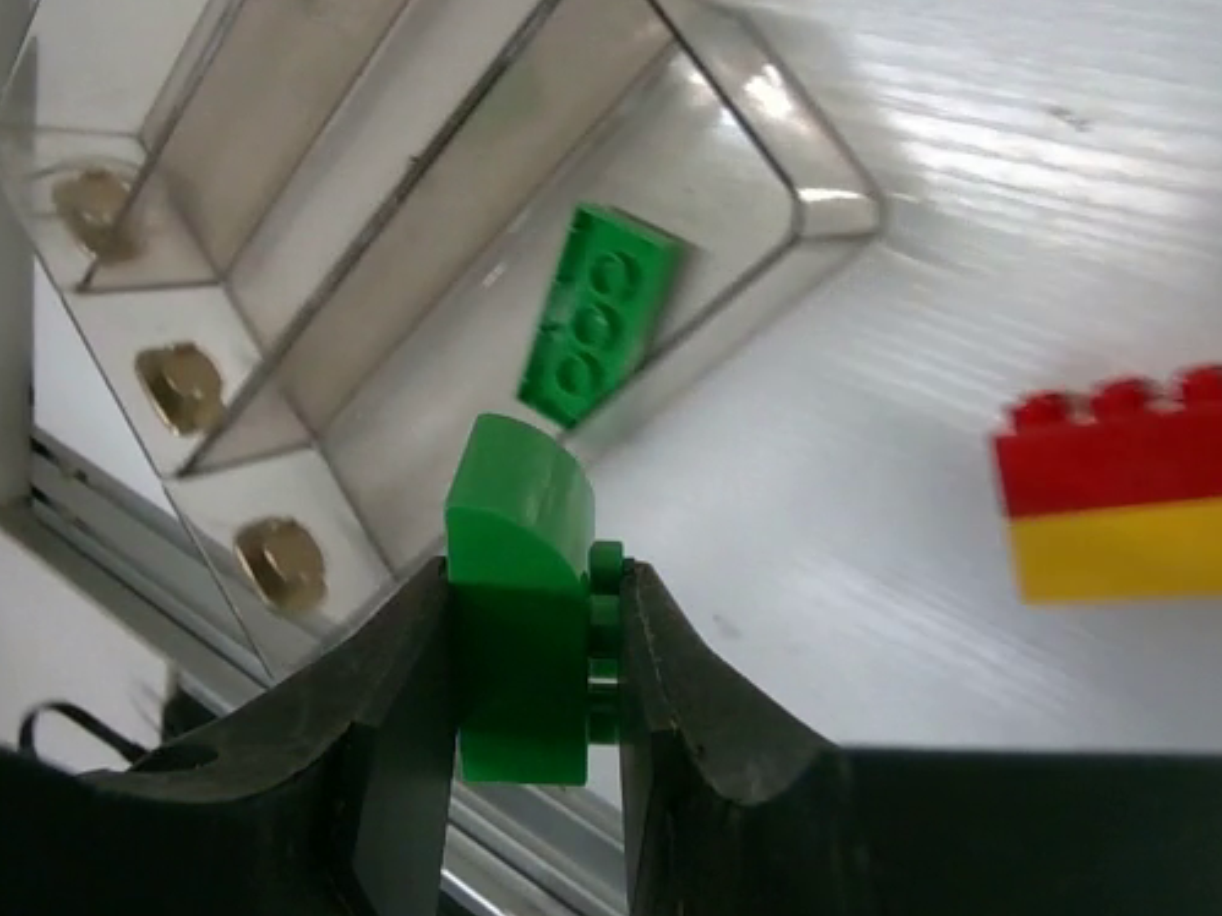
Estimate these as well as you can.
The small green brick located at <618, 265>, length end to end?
0.065 meters.

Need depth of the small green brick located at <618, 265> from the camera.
0.268 meters.

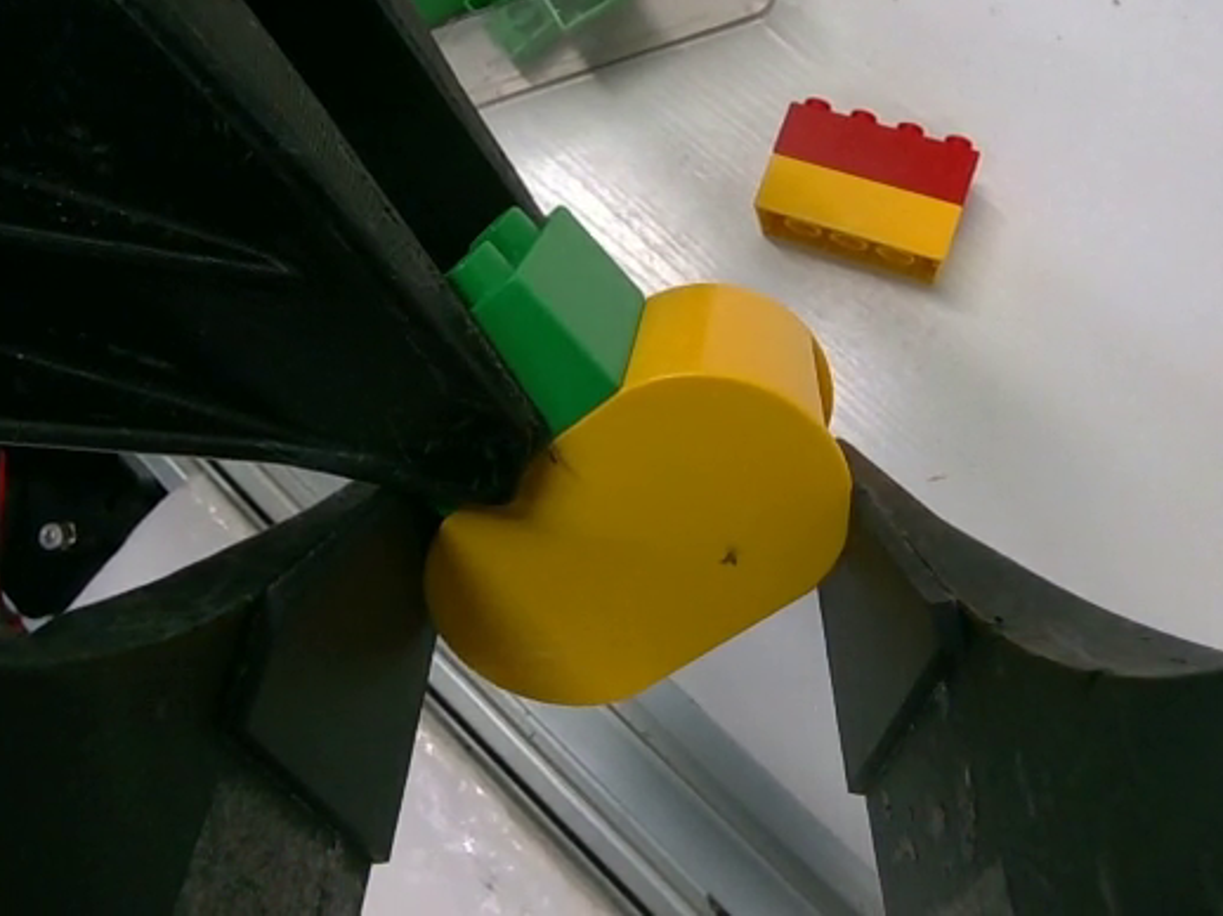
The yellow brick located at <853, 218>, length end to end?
0.063 meters.

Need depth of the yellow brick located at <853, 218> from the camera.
0.296 meters.

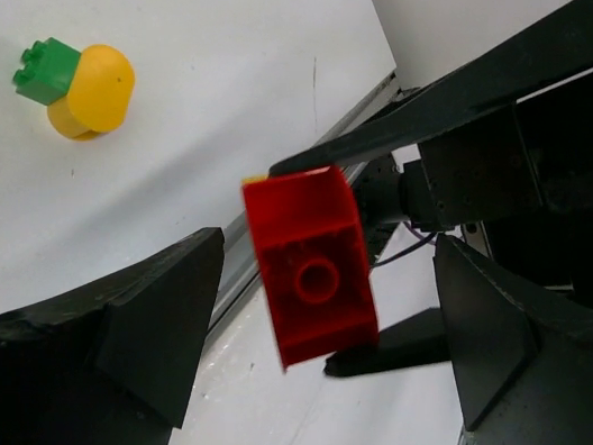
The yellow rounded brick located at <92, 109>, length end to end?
0.067 meters.

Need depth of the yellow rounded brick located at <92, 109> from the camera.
0.289 meters.

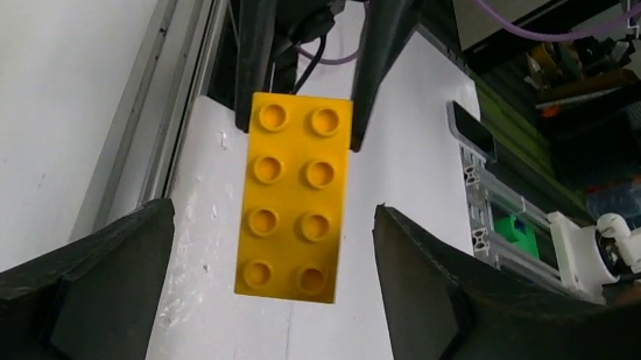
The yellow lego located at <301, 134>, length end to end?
0.062 meters.

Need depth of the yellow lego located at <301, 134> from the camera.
0.142 meters.

